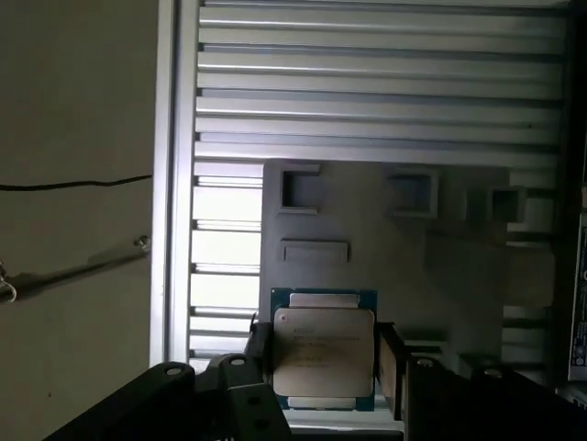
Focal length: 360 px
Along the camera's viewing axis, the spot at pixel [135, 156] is 1.149 meters out.
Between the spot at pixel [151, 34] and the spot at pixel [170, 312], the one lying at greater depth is the spot at pixel [151, 34].
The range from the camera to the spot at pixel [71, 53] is 1.143 meters.
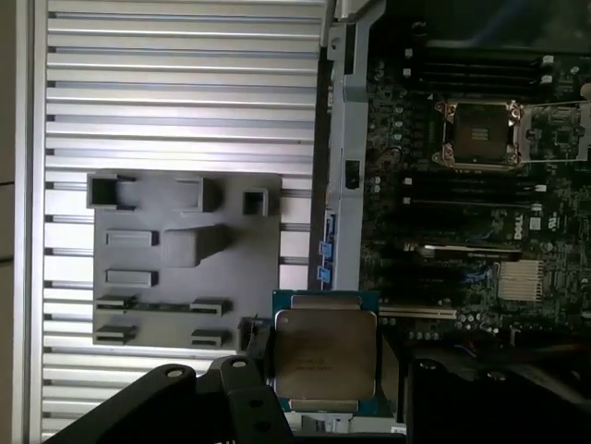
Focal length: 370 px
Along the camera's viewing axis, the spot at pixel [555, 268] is 0.404 meters out.
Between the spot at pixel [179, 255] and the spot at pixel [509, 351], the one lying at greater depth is the spot at pixel [509, 351].
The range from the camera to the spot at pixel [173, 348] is 0.435 meters.
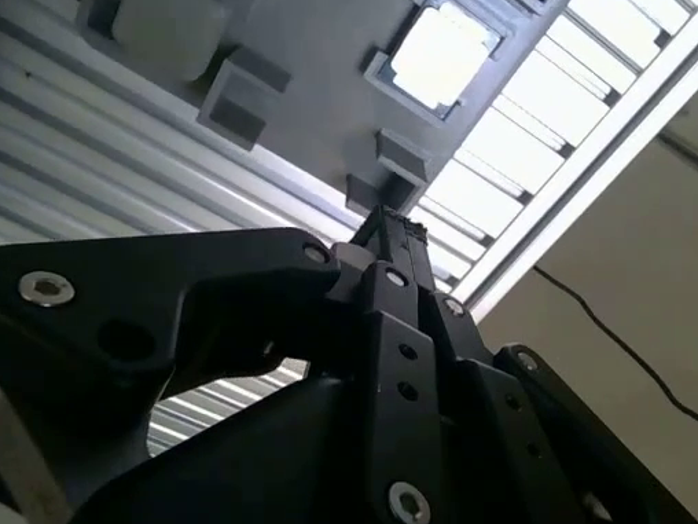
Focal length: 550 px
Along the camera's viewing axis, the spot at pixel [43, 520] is 0.065 meters out.
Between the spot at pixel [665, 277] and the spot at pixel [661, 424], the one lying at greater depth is the spot at pixel [661, 424].
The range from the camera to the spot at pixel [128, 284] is 0.079 meters.
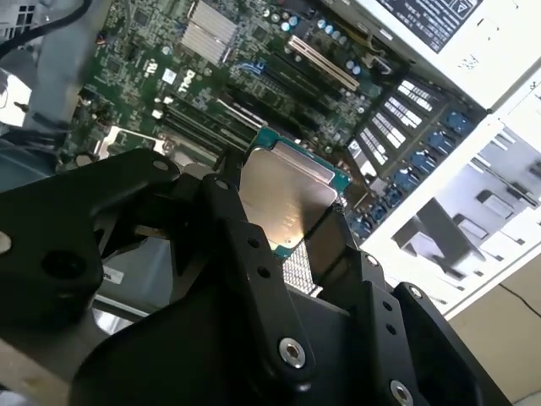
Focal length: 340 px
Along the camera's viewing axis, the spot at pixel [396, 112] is 0.335 meters out.
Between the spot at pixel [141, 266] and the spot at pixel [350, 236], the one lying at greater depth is the spot at pixel [141, 266].
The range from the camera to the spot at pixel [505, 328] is 1.924 meters.
